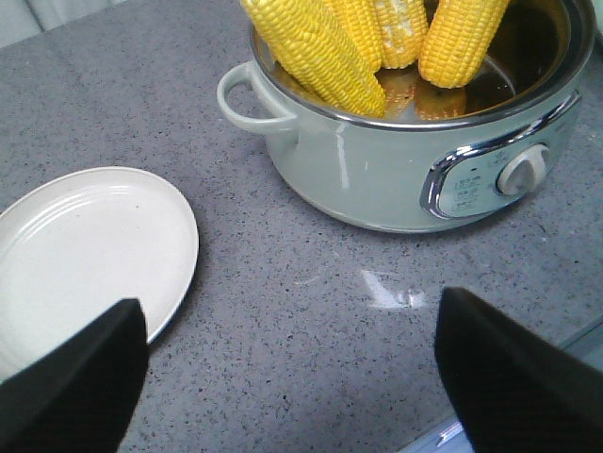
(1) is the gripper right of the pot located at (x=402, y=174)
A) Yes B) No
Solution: B)
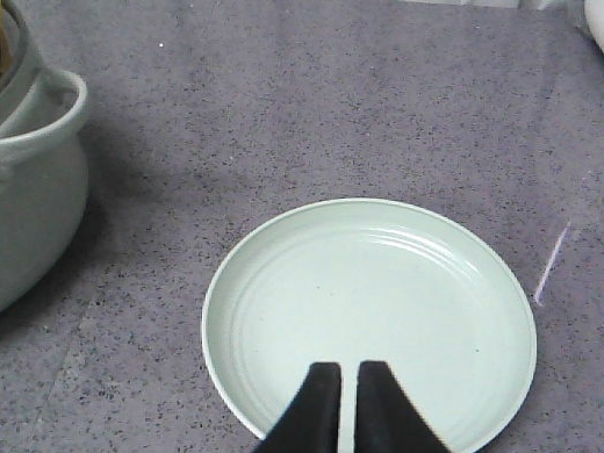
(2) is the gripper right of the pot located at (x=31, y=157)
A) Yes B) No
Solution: A)
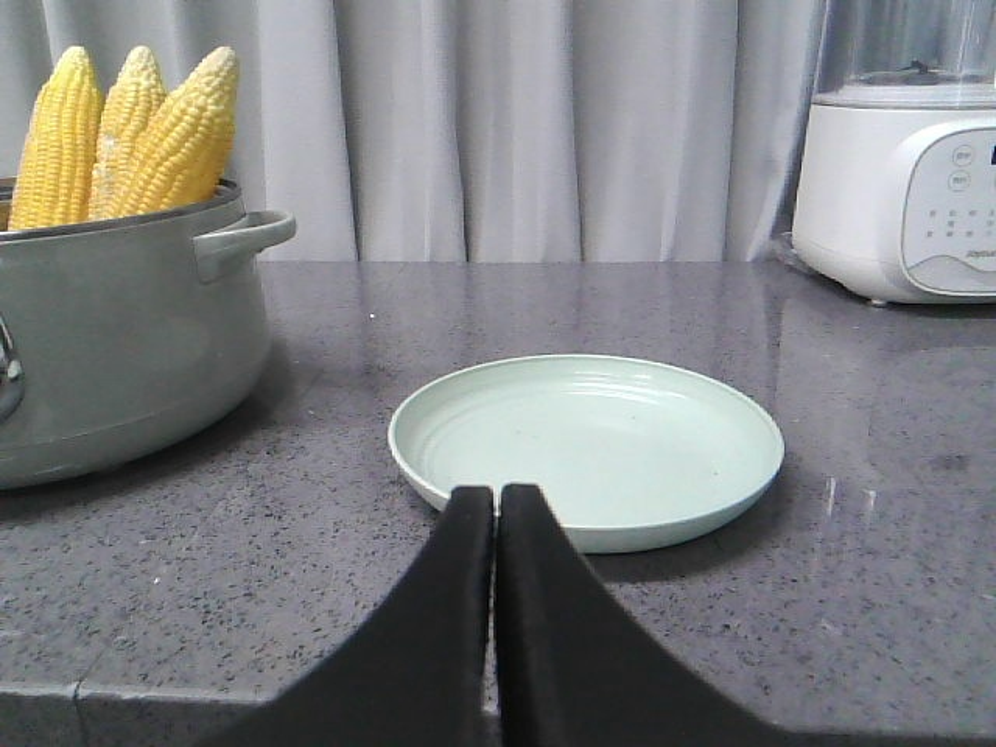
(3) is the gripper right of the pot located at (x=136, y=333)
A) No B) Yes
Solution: B)
